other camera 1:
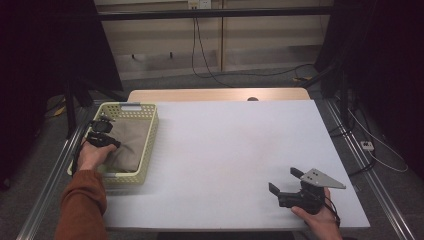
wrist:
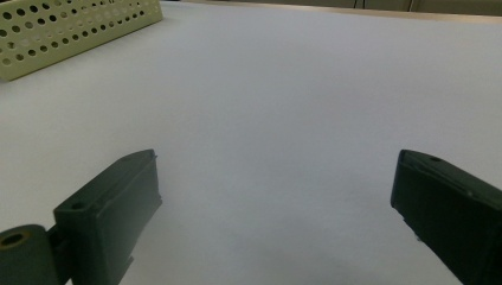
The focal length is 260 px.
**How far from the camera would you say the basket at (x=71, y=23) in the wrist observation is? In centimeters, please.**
36.2 centimeters

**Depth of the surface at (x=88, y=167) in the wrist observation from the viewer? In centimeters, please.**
19.3 centimeters

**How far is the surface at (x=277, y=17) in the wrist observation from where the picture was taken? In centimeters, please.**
41.2 centimeters

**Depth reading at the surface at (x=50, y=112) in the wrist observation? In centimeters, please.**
26.2 centimeters

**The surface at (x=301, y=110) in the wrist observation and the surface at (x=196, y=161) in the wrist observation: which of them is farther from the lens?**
The surface at (x=301, y=110) in the wrist observation

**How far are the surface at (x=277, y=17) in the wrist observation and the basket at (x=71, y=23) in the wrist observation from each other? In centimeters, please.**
30.3 centimeters

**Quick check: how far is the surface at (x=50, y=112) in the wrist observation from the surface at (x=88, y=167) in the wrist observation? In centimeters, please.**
11.8 centimeters

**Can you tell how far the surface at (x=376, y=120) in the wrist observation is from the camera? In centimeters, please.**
20.1 centimeters

